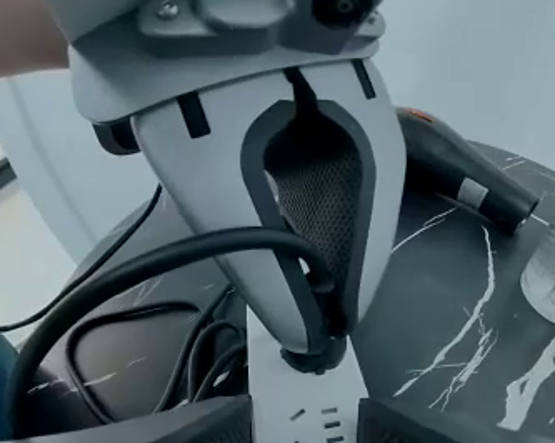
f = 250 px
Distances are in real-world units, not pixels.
As the crow flies, point column 265, row 257 to point column 297, row 363 is 5 cm.
The depth of the black plug at column 317, row 360 is 9 cm.
A string stretched from the black plug at column 317, row 360 to point column 117, row 147 would measure 13 cm.
The estimated distance from point column 179, row 167 to point column 295, row 245 is 5 cm.
